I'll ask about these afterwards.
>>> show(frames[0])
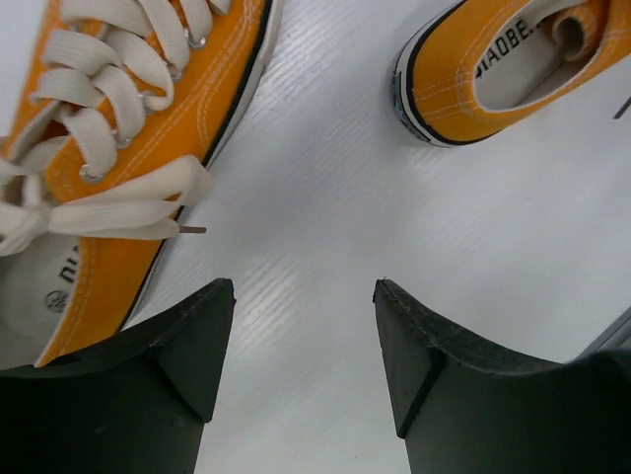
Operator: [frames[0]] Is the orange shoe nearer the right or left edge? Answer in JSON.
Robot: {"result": "left"}
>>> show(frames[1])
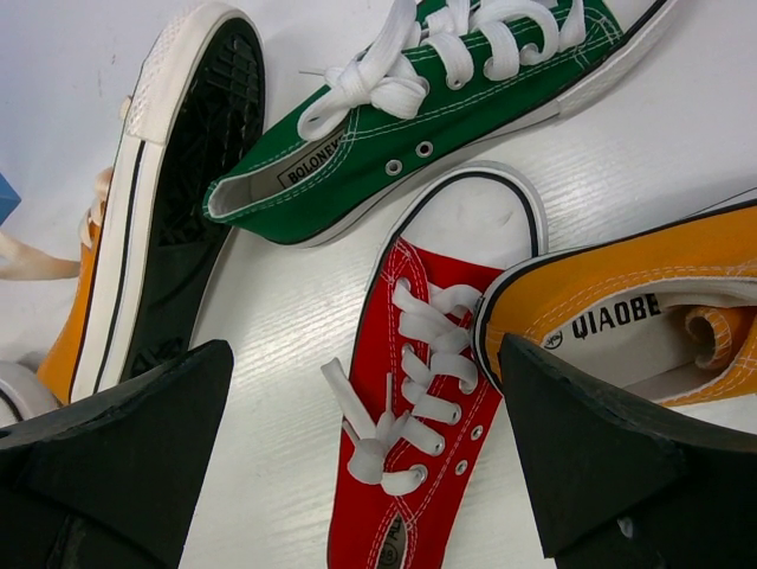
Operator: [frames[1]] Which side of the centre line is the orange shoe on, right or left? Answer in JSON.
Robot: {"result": "left"}
